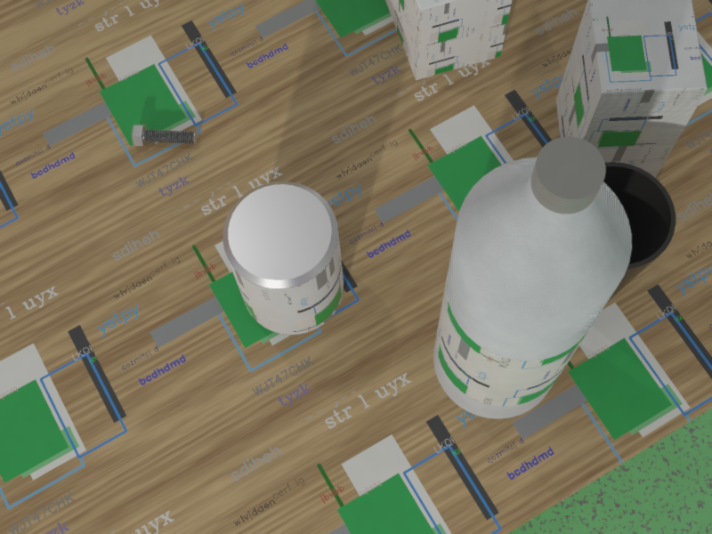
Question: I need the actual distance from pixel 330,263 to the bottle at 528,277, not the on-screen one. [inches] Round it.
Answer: 8 inches.

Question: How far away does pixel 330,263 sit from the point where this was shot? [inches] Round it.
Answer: 26 inches.

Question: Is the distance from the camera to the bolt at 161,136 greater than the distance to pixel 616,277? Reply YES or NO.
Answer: YES.

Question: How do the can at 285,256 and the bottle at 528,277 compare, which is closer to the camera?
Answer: The bottle.

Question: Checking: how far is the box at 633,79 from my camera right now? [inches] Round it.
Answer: 26 inches.

